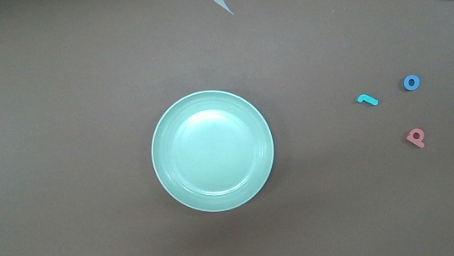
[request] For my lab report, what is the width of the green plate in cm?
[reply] About 19.9cm
